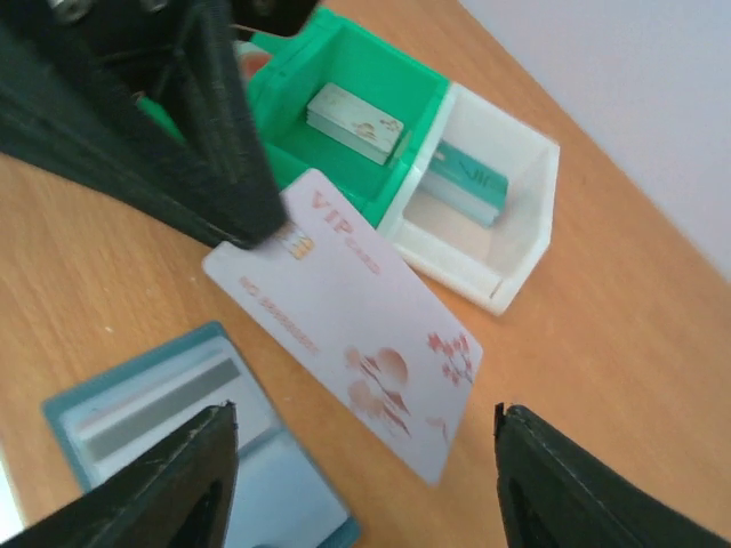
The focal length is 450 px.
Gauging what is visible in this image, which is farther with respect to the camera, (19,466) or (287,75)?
(287,75)

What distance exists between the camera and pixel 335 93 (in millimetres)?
436

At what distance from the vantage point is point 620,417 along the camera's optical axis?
1.235ft

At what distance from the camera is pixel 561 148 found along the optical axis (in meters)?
0.58

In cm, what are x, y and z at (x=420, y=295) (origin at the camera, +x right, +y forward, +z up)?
(1.9, 14.4, -0.8)

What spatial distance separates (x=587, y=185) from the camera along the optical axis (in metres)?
0.56

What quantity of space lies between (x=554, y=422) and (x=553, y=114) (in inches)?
17.70

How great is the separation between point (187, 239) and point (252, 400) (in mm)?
129

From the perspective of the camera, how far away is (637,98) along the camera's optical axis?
567 millimetres

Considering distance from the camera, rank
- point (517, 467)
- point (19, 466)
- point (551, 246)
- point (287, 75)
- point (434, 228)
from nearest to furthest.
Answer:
point (517, 467) < point (19, 466) < point (287, 75) < point (434, 228) < point (551, 246)

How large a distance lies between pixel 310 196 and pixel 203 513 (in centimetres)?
8.4

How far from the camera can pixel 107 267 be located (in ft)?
0.96

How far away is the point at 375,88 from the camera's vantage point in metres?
0.44

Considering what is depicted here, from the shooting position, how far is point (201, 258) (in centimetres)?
31.9

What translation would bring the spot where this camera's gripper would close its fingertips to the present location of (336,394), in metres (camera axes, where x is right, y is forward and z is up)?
(-0.007, 0.018, 0.003)

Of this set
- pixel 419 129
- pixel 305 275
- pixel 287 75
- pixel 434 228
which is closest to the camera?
pixel 305 275

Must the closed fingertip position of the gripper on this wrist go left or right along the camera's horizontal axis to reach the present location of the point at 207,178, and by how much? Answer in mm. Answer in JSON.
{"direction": "left", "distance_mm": 37}

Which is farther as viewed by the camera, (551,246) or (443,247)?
(551,246)

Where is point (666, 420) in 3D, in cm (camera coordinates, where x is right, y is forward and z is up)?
(26.9, 39.3, -13.3)

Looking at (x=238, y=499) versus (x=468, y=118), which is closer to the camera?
(x=238, y=499)

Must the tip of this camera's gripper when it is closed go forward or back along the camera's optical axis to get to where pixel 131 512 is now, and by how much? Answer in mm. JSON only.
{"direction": "back", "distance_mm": 40}

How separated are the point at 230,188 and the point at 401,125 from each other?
0.37 m

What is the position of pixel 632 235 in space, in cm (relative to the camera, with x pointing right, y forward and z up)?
(32.1, 53.0, 4.2)

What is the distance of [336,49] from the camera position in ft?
1.37

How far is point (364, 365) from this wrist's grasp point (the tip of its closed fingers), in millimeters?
27

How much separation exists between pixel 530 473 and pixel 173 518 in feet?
0.19

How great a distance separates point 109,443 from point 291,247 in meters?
0.18
